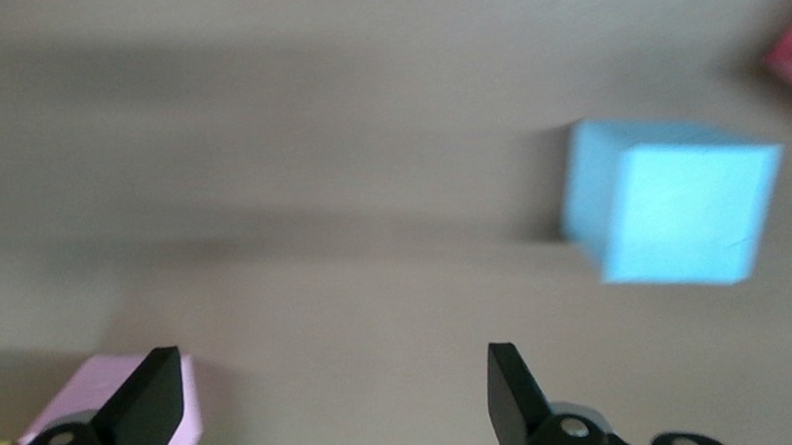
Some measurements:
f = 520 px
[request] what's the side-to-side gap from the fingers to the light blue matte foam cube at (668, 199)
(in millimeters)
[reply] right 137 mm
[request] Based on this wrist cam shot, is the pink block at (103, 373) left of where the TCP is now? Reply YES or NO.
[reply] YES
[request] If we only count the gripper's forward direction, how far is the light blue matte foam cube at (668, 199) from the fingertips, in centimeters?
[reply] 5.7 cm
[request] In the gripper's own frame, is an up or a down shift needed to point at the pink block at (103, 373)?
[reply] down
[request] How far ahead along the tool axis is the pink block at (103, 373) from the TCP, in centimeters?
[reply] 12.5 cm
